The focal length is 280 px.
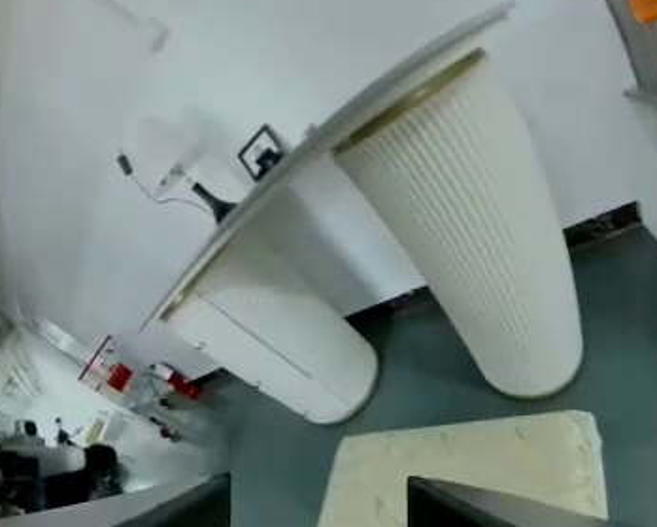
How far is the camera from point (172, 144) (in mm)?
726

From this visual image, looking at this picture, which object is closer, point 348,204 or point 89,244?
point 348,204

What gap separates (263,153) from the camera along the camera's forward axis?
88.6cm

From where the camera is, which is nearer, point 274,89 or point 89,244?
point 274,89

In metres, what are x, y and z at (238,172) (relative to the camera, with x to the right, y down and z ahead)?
(-0.293, -0.311, 0.953)

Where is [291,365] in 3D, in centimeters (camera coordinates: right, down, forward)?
(-11.1, 30.2, 80.9)

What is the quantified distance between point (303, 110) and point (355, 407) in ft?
3.109

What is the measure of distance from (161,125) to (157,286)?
914 millimetres

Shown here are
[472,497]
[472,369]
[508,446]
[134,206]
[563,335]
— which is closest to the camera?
[472,497]

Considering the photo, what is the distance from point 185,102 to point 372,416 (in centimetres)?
117.8

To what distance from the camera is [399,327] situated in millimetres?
1063

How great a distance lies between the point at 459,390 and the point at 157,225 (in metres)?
1.294

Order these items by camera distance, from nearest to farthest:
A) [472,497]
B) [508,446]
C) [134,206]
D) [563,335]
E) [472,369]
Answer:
[472,497] < [508,446] < [563,335] < [472,369] < [134,206]

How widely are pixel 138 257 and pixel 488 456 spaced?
5.034 feet

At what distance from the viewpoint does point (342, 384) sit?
0.875 m

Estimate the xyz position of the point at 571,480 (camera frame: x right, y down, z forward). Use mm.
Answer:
(233, 182, 166)

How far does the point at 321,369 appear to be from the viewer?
0.844 metres

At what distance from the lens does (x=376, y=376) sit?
0.957m

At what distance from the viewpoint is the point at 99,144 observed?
0.952m

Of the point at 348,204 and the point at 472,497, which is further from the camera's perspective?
the point at 348,204

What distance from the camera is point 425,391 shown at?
2.571 ft

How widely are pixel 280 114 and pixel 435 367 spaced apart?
0.886 metres

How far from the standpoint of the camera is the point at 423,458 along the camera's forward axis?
279 mm
